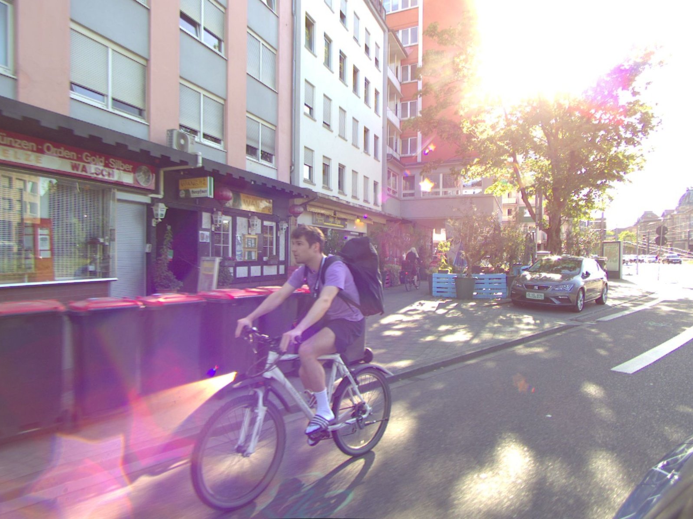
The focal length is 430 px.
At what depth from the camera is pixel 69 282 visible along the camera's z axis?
8937 millimetres

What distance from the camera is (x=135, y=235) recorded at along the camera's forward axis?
10757 millimetres

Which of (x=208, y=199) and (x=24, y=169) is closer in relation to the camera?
(x=24, y=169)

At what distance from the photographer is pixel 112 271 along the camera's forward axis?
32.8ft

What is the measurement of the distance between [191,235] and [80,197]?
3174 mm

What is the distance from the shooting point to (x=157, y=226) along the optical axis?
12501 millimetres

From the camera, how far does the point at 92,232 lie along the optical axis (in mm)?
9920

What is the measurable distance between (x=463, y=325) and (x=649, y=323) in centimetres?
420

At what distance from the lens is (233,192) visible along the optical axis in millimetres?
14277

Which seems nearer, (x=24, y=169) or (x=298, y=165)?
(x=24, y=169)

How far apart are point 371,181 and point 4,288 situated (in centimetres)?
2204

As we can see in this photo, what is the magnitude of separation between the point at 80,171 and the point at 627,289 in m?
20.3

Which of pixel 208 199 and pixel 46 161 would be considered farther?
pixel 208 199

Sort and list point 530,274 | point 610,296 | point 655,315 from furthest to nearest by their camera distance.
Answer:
1. point 610,296
2. point 530,274
3. point 655,315

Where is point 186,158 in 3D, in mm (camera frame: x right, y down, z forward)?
(-3984, -2417, 10462)

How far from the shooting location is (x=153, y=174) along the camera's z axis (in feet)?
35.9

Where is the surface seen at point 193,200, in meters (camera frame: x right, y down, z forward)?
(-4.56, -1.71, 12.53)

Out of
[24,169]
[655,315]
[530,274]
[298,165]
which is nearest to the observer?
[24,169]

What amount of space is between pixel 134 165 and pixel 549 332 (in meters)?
9.96

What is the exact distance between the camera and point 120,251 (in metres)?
10.4

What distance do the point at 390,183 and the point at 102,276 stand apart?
27026 mm

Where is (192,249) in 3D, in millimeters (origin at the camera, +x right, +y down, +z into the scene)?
(-4713, -304, 12823)

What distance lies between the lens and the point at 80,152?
9018 millimetres
